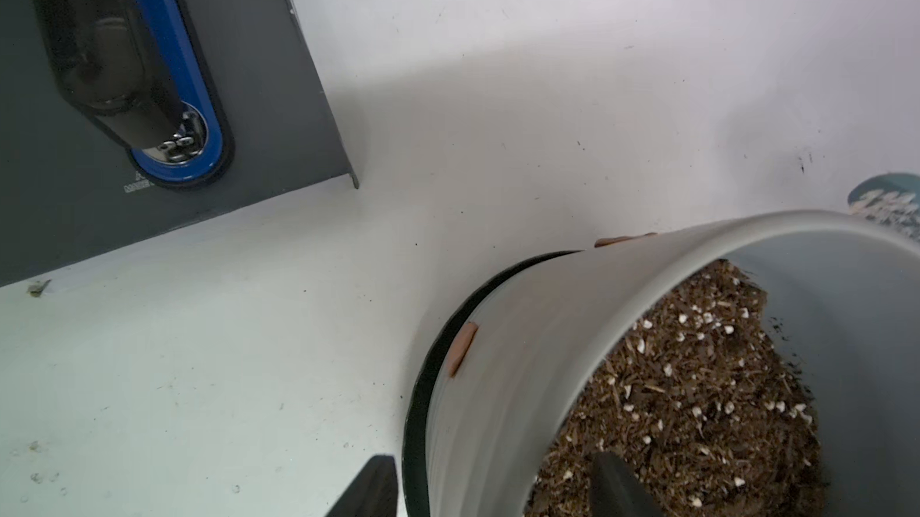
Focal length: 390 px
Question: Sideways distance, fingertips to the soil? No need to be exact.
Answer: The left/right gap between the gripper fingers and the soil measures 9 cm to the right.

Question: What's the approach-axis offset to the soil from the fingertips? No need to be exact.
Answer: Along where the gripper points, the separation between its tips and the soil is 7 cm.

